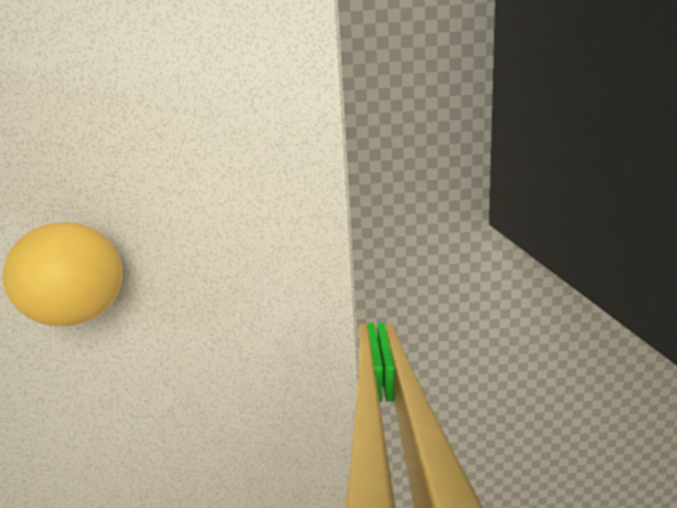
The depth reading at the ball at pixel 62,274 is 24 centimetres.
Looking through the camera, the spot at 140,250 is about 29 centimetres away.
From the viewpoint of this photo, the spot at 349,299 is 30 centimetres away.
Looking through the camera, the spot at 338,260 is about 30 centimetres away.
